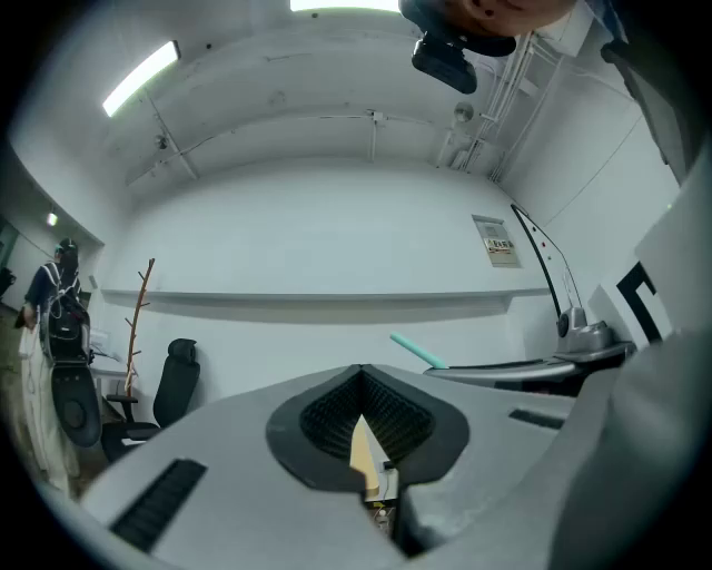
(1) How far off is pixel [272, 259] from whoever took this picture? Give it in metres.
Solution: 1.040m.
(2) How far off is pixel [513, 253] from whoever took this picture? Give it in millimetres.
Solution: 1195mm, roughly.
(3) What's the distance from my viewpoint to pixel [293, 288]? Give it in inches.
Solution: 37.9in.
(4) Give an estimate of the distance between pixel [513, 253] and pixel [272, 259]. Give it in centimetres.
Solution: I'd say 199.2cm.
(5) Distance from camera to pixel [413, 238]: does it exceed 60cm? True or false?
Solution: True.
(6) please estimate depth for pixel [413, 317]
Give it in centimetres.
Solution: It's roughly 108.0cm from the lens.
